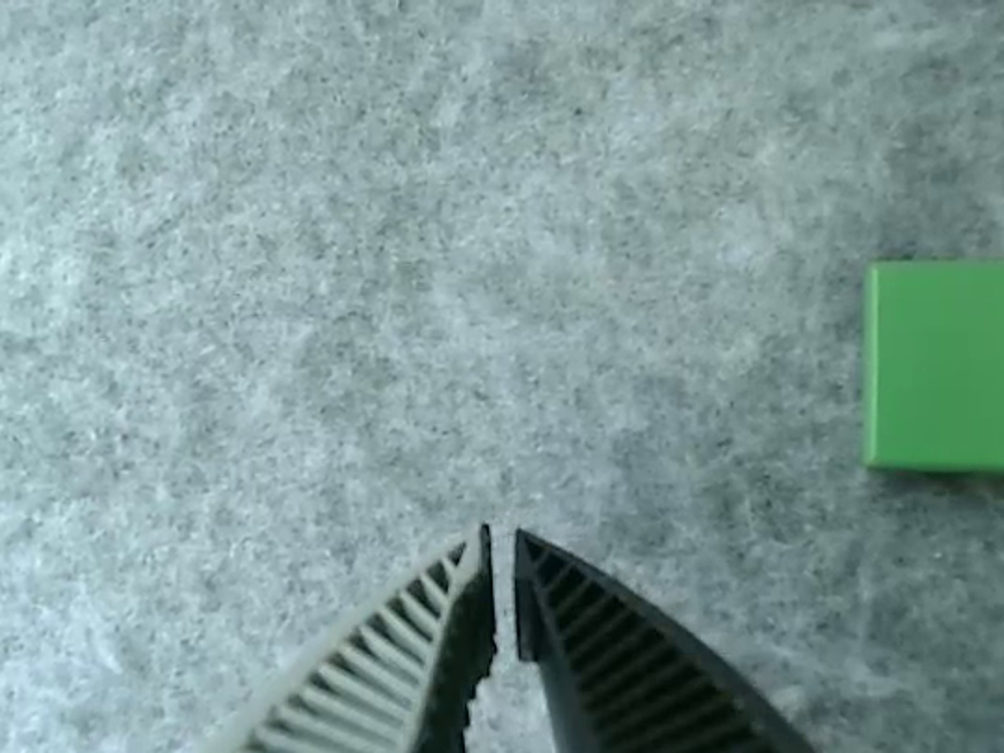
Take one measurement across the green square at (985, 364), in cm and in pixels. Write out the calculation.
Physical size ≈ 3.3 cm
Edge pixels: (985, 261), (985, 471)
Size in pixels = 471 - 261 = 210 px
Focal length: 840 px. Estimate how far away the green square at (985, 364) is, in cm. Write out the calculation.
Distance from the camera = focal length × physical size / size in pixels = 840 × 3.3 / 210 = 13.2 cm
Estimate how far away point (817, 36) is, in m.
0.147
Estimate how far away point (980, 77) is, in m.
0.141
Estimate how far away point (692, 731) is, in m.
0.089
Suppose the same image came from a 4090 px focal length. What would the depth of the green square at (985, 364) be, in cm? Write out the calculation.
Distance from the camera = focal length × physical size / size in pixels = 4090 × 3.3 / 210 = 64.3 cm
